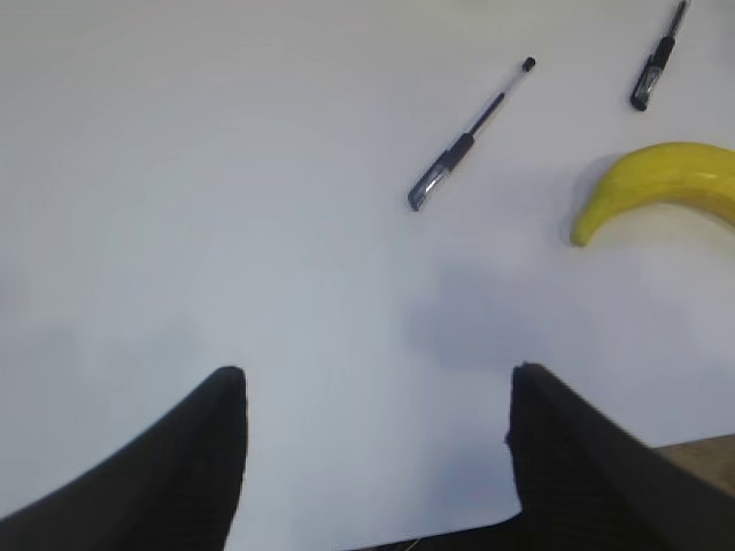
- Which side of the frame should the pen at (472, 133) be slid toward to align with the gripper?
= left
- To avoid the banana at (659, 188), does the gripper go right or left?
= left
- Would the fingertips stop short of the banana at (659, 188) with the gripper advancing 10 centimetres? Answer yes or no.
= Yes
